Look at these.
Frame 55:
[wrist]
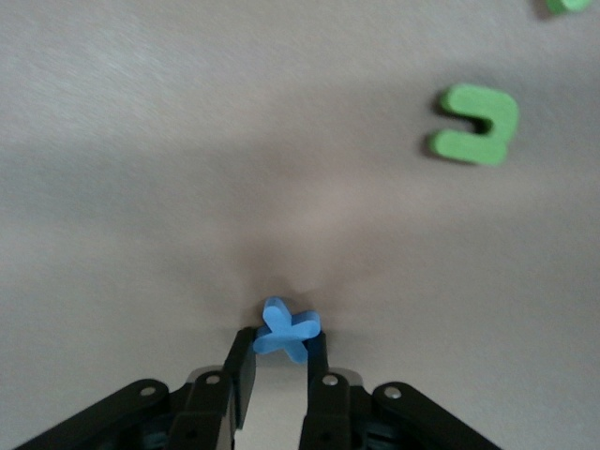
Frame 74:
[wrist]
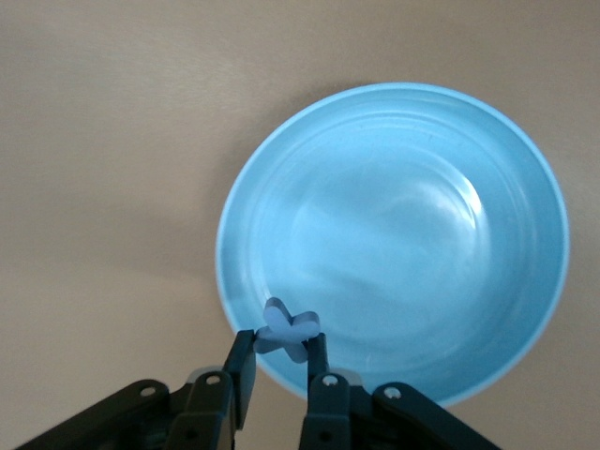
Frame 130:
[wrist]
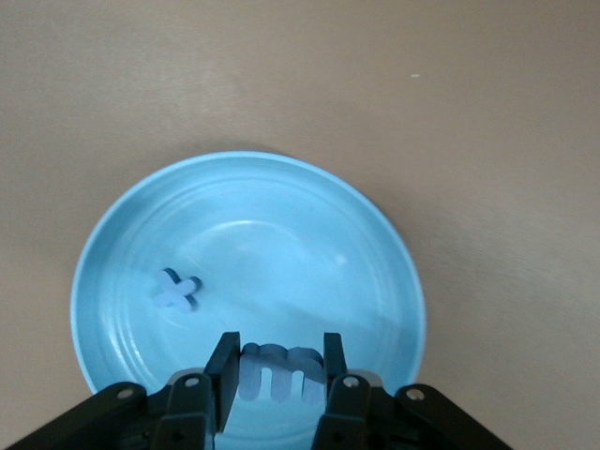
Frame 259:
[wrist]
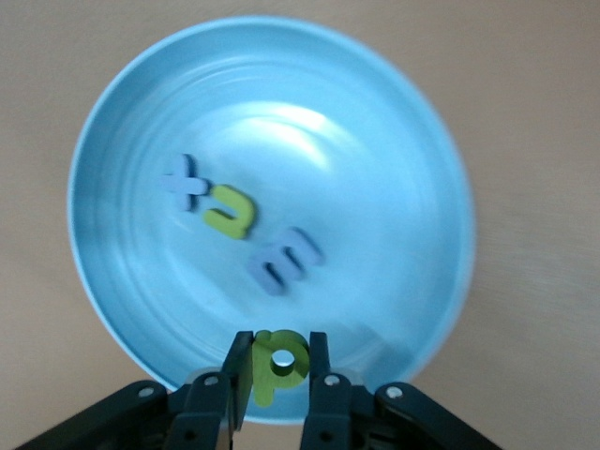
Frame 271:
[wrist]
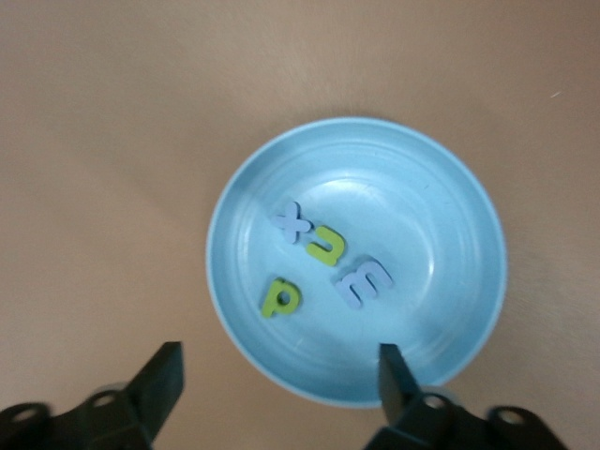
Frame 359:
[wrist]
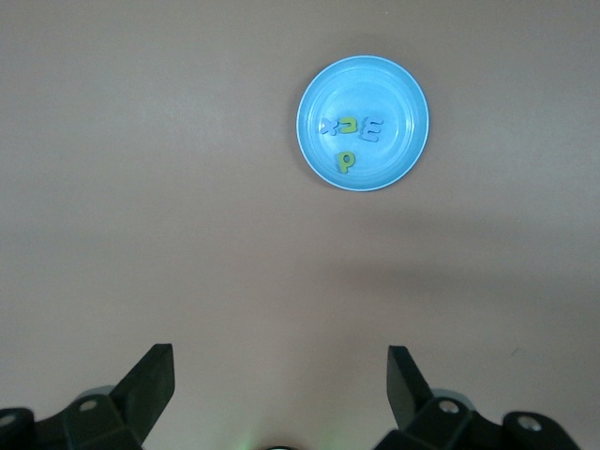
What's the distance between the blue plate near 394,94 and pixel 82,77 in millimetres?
492 mm
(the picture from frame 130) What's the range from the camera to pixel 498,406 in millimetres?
240 mm
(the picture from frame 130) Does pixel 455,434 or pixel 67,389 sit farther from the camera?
Pixel 67,389
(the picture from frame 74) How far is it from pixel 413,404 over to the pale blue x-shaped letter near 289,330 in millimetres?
56 mm
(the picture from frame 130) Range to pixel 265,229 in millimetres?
214 mm
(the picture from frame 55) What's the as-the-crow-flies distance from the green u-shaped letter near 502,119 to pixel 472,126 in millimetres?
10 mm
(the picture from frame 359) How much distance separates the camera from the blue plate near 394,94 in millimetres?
553 mm
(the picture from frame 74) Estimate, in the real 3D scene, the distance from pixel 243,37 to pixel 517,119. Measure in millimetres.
167 mm
